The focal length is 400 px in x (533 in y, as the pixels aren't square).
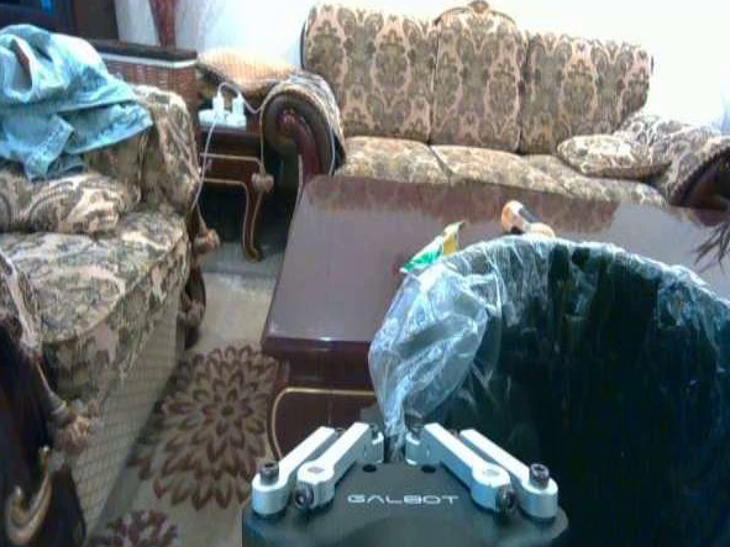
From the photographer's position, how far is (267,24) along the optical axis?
8.016ft

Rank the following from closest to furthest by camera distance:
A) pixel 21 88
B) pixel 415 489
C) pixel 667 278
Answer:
1. pixel 415 489
2. pixel 667 278
3. pixel 21 88

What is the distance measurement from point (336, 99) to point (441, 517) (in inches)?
90.32

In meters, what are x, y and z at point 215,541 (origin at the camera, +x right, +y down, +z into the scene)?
(-0.365, 0.491, 0.967)

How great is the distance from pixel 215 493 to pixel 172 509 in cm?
10.6

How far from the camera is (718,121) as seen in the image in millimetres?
2700

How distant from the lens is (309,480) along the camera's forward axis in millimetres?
116

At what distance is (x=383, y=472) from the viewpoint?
0.13 meters

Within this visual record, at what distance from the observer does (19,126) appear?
3.332 ft

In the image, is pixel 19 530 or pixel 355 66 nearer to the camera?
pixel 19 530

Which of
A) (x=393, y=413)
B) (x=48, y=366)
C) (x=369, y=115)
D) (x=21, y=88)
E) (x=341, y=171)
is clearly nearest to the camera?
(x=393, y=413)

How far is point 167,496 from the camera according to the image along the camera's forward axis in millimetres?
1042

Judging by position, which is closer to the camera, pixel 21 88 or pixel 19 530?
pixel 19 530

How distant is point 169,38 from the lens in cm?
229.0

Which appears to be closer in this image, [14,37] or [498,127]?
[14,37]

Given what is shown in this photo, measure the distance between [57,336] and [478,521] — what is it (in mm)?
887

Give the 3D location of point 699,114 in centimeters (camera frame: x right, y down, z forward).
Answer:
(225.9, -80.5, 267.8)

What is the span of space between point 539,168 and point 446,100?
58.9 cm

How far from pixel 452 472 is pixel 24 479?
0.84 meters

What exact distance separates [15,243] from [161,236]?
1.000 feet

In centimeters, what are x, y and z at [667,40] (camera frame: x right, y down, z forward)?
(194.8, -112.6, 256.5)

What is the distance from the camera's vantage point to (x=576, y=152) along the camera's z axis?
2132 millimetres

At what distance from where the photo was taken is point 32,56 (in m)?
1.04
